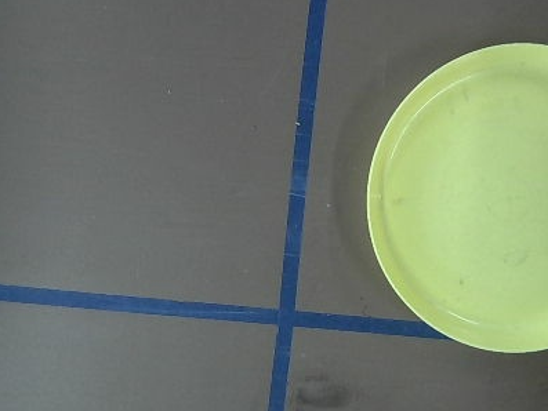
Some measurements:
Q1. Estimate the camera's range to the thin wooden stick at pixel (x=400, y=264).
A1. I'd need a view that shows the thin wooden stick, and this one doesn't.

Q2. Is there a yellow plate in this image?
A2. Yes

